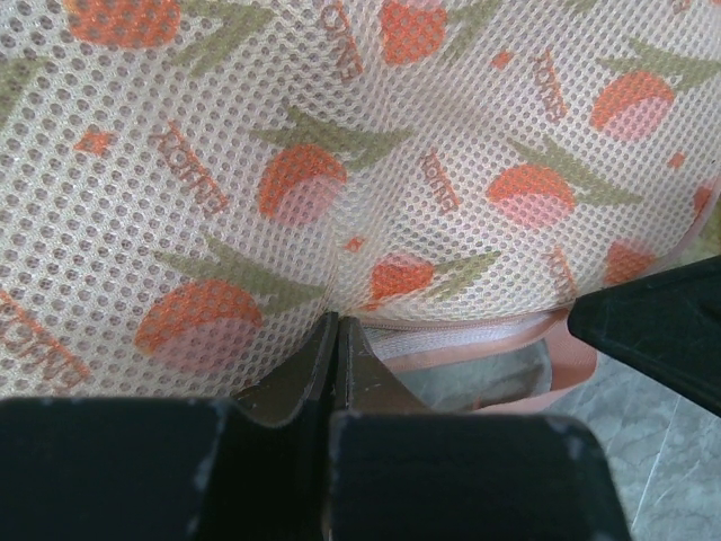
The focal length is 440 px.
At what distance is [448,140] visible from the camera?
0.454 ft

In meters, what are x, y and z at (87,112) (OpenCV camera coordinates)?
(-0.055, -0.033, 0.088)

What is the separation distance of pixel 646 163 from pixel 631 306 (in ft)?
0.19

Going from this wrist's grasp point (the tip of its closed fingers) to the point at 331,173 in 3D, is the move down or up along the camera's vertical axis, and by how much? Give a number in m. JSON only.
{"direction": "up", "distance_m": 0.046}

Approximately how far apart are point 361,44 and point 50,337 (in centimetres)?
10.0

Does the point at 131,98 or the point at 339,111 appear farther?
the point at 339,111

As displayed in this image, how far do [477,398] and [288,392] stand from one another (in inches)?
4.80

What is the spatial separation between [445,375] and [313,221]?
3.51 inches

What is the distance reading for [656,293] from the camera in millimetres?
123

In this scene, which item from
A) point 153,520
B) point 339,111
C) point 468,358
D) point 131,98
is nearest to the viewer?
point 153,520

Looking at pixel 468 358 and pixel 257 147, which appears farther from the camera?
pixel 468 358

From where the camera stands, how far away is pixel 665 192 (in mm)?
156

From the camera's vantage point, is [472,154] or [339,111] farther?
[472,154]

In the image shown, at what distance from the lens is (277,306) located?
0.12 m

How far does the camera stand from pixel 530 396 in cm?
19.6

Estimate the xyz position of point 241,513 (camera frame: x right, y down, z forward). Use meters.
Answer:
(-0.012, 0.024, 0.043)

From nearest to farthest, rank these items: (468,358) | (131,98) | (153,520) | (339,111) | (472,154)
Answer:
(153,520), (131,98), (339,111), (472,154), (468,358)

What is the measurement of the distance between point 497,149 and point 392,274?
5.3 cm

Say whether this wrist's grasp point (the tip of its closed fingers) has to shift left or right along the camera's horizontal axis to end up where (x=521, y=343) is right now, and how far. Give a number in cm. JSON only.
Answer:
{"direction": "right", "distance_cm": 6.8}

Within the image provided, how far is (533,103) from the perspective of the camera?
14.2 cm

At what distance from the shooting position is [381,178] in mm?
133

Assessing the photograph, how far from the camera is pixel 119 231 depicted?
93mm

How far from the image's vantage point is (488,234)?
0.14 metres

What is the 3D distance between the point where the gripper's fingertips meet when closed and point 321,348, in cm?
3.9

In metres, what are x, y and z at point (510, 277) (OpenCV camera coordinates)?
(0.050, 0.001, 0.145)

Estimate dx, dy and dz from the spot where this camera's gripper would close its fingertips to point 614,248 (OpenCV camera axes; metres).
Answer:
(0.095, -0.026, 0.003)

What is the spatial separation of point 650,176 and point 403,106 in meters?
0.09
